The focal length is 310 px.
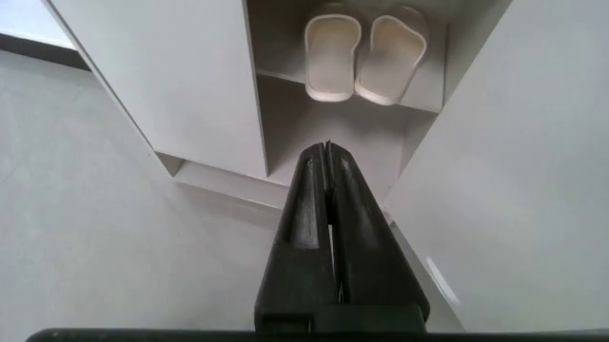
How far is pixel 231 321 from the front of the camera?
656mm

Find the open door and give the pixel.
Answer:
(514, 171)

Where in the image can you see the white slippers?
(385, 71)
